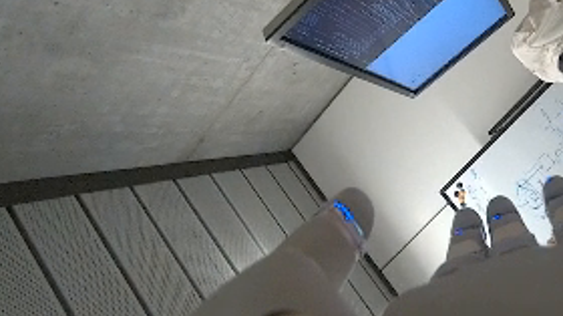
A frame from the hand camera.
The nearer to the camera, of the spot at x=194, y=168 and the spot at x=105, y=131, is the spot at x=105, y=131.
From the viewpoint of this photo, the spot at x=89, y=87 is 1.6 metres away.
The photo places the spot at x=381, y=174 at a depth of 2.4 metres.
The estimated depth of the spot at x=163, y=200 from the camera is 2.0 metres.
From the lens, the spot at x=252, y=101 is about 2.2 metres away.
